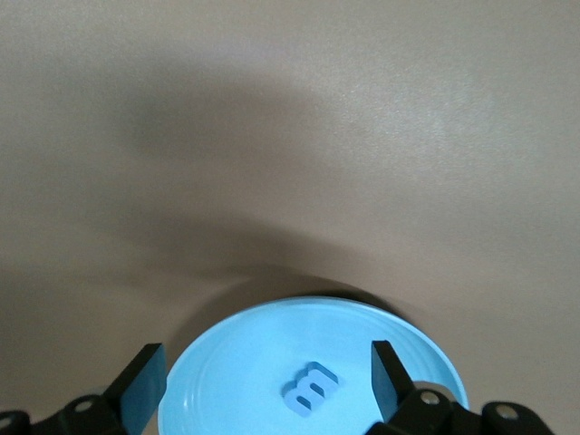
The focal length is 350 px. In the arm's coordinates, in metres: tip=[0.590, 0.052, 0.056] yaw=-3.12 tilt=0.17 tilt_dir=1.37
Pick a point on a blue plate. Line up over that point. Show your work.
Blue plate: at (227, 362)
Where the gripper would land: (275, 300)
Offset right in the image ≈ -0.034 m
Offset up in the image ≈ -0.051 m
Image right, in the arm's axes = (cos(yaw), sin(yaw)) = (cos(-3.12), sin(-3.12)) = (-1.000, -0.022)
Image up, in the arm's axes = (-sin(yaw), cos(yaw)) = (0.022, -1.000)
Move = offset right × image right + offset up × image up = -0.034 × (-1.000, -0.022) + (-0.051) × (0.022, -1.000) = (0.033, 0.052) m
New position = tip + move = (0.590, 0.052) + (0.033, 0.052) = (0.623, 0.104) m
Distance to move = √(0.033² + 0.052²) = 0.062 m
Lined up before moving (within 0.02 m)? 0.062 ≥ 0.02, so no
